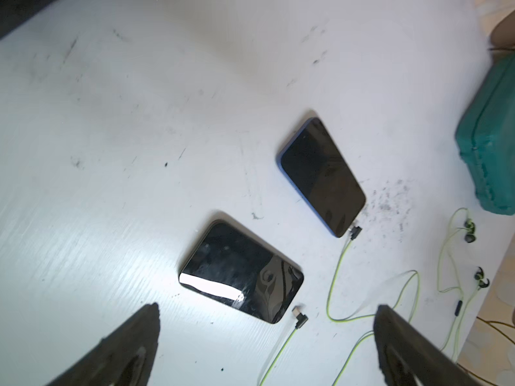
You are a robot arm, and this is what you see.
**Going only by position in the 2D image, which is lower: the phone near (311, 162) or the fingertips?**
The fingertips.

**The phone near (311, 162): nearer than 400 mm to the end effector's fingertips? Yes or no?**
Yes.

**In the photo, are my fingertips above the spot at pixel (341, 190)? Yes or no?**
No.

